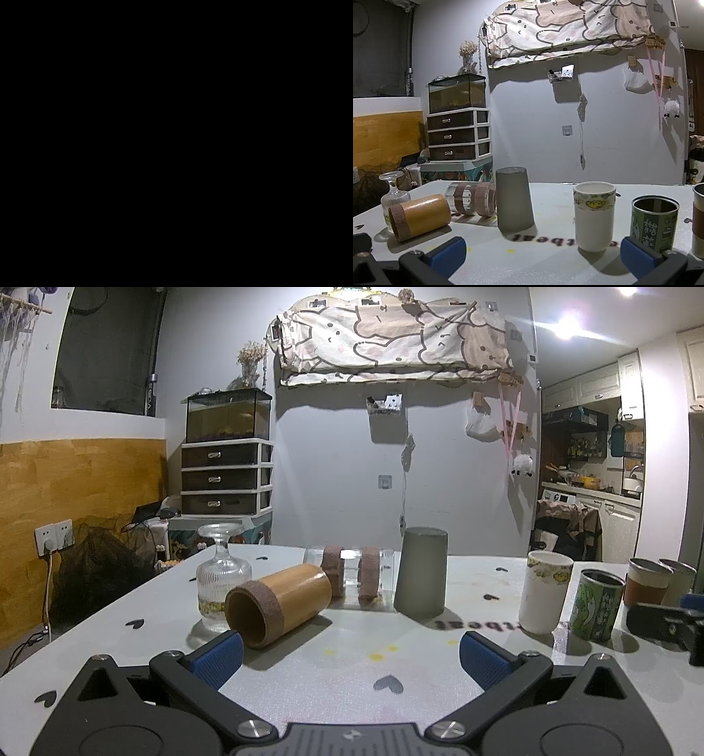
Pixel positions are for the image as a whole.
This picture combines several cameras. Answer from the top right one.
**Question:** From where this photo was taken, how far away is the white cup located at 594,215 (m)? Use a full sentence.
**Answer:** Measured from the camera, the white cup located at 594,215 is 0.312 m away.

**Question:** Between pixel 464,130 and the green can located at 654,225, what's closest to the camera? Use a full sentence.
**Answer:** Comparing pixel 464,130 with the green can located at 654,225, the nearer to the camera is the green can located at 654,225.

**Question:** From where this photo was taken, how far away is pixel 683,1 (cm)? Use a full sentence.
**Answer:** The estimated depth of pixel 683,1 from the camera is 150.2 cm.

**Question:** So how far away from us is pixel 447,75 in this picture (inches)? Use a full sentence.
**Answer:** Pixel 447,75 appears at a camera distance of 59.4 in.

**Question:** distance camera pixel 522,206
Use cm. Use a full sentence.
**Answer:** In this image, the depth of pixel 522,206 is roughly 43.4 cm.

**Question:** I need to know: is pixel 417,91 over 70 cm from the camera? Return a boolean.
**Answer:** True

